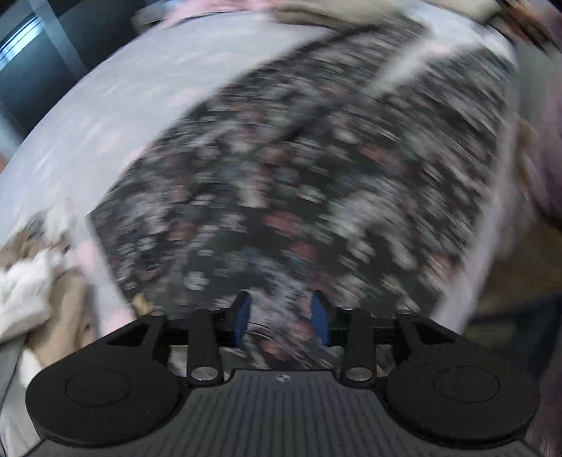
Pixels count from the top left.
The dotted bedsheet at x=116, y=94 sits 51.2 centimetres from the camera.
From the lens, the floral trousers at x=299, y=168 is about 25.1 centimetres away.
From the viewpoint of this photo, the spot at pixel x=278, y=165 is 25.8 centimetres away.
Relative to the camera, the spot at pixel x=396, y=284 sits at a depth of 18.7 centimetres.
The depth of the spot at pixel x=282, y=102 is 31.0 centimetres.
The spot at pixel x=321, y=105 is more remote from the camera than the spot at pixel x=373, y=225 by 8.2 centimetres.
